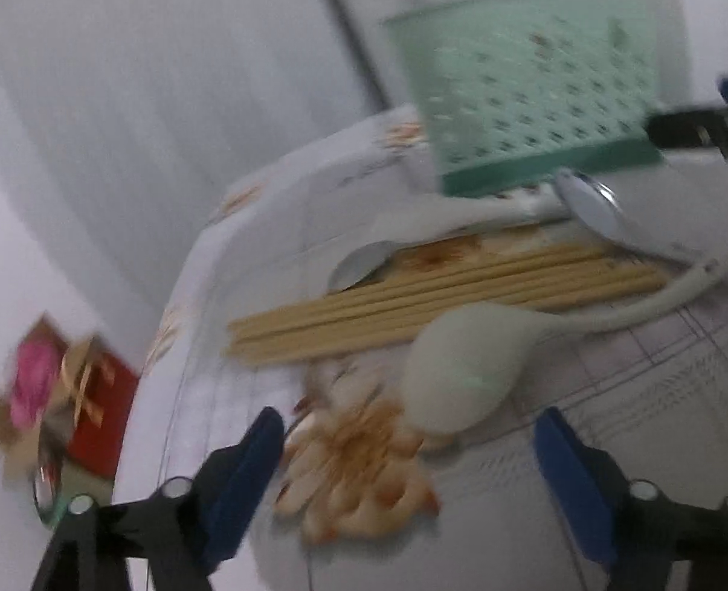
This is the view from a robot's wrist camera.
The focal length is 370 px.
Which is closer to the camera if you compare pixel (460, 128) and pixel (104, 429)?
That's pixel (460, 128).
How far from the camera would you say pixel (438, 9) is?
Somewhere near 168 mm.
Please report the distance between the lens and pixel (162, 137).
The camera is 879 mm from pixel (162, 137).
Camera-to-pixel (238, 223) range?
I'd say 435 mm.
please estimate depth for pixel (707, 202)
Close to 158 mm.
